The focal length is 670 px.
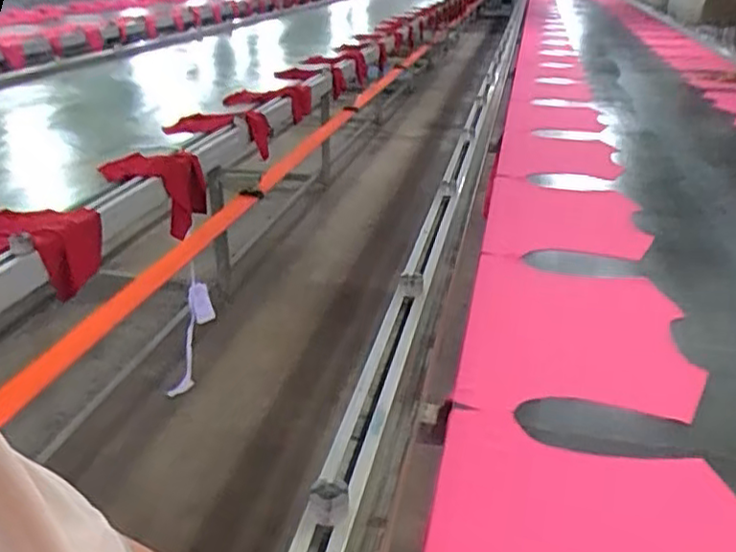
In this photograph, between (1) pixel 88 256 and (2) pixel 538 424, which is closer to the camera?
(2) pixel 538 424

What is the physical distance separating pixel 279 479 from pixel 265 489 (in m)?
0.050

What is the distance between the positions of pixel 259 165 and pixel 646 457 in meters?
1.810

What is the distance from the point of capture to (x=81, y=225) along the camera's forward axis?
4.413 feet

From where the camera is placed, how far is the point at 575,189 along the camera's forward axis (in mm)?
1885

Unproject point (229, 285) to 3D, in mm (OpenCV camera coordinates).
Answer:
(-598, 39, 2900)

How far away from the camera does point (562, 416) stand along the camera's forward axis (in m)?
0.830

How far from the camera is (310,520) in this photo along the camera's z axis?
25.55 inches

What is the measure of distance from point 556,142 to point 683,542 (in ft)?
6.607

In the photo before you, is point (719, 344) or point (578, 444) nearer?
point (578, 444)

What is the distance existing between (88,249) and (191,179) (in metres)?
0.513

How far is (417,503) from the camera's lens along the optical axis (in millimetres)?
1618

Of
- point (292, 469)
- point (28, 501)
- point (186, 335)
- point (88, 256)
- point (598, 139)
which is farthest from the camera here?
point (598, 139)

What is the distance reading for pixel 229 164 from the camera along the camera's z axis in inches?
93.29

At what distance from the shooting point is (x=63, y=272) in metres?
1.319

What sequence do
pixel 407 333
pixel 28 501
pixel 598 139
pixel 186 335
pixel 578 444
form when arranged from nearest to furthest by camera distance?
1. pixel 28 501
2. pixel 578 444
3. pixel 407 333
4. pixel 186 335
5. pixel 598 139

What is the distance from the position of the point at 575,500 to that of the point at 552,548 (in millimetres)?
68

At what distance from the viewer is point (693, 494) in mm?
740

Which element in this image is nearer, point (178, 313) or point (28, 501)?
point (28, 501)

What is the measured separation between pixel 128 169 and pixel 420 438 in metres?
1.165

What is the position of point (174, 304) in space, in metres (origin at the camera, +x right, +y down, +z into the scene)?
(-0.742, 0.109, 2.581)

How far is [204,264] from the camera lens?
2.843 metres

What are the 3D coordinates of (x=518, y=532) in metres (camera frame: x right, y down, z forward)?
(0.190, 0.322, 0.845)
